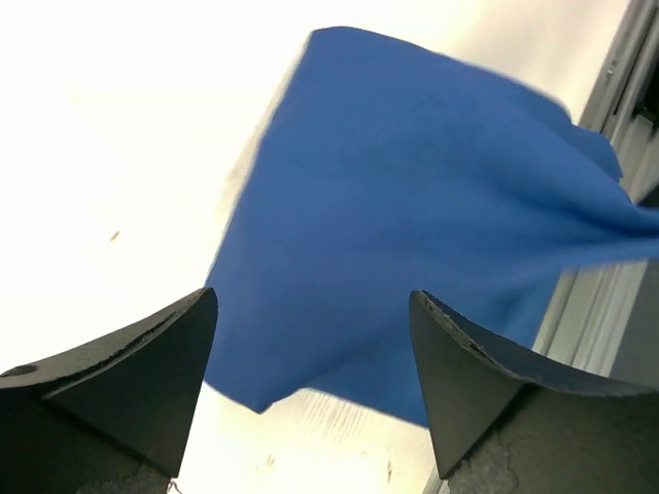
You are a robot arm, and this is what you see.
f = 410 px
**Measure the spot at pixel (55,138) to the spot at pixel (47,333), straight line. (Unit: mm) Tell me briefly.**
~167 millimeters

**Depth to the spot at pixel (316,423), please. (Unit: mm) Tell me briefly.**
Around 350 millimeters.

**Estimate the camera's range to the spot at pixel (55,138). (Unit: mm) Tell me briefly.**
About 347 millimeters.

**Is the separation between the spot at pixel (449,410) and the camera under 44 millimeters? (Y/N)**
N.

